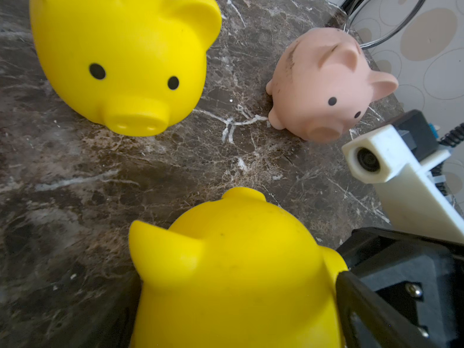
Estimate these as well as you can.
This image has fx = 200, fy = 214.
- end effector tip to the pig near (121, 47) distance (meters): 0.120
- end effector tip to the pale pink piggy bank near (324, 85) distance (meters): 0.174
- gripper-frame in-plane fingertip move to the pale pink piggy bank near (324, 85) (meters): right by 0.082, up by 0.071
